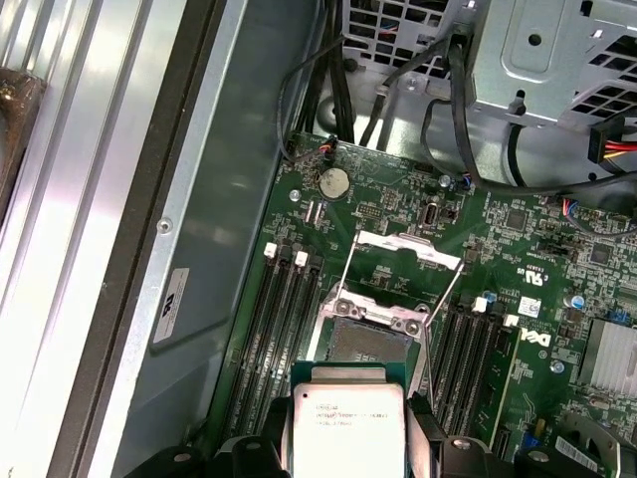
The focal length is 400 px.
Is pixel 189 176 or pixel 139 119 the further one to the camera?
pixel 139 119

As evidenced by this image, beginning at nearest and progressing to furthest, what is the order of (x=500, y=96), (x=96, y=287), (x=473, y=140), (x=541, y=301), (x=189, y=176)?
(x=189, y=176)
(x=500, y=96)
(x=541, y=301)
(x=473, y=140)
(x=96, y=287)

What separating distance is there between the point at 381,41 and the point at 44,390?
35.1 cm

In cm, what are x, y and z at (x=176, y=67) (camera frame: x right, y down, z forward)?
(-4.3, -5.5, 12.1)

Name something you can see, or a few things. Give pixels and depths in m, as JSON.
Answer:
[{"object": "cpu cover", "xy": [435, 255], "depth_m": 0.217}]

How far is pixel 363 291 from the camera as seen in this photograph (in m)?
0.26

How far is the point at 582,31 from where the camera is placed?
0.18m

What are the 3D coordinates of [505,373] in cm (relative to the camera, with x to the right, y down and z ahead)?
(10.9, 7.5, 22.6)

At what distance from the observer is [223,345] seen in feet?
0.84

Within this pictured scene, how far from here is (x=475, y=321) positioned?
252 mm

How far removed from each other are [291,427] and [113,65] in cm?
30.5

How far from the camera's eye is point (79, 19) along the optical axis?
0.31 meters

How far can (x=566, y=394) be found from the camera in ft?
0.83

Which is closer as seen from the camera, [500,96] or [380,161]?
[500,96]

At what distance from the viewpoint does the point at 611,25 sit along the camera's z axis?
0.19m

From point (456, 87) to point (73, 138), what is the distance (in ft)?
0.93

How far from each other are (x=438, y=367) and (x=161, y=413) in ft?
0.55

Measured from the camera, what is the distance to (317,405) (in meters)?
0.15
